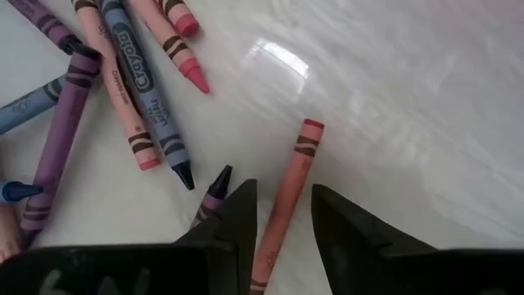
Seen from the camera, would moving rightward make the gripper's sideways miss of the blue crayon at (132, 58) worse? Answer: Yes.
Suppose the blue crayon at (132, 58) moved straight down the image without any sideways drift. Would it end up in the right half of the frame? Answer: No.
